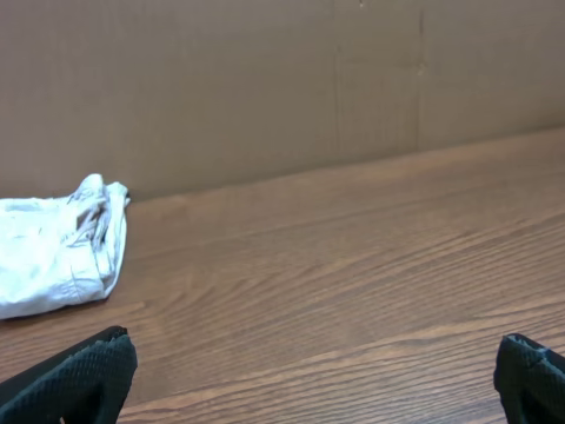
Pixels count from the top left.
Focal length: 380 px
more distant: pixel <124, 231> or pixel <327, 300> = pixel <124, 231>
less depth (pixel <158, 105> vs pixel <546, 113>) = pixel <158, 105>
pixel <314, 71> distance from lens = 22 inches
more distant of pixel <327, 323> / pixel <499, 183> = pixel <499, 183>
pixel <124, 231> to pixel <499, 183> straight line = 20 inches
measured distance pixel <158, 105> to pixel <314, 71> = 9 inches
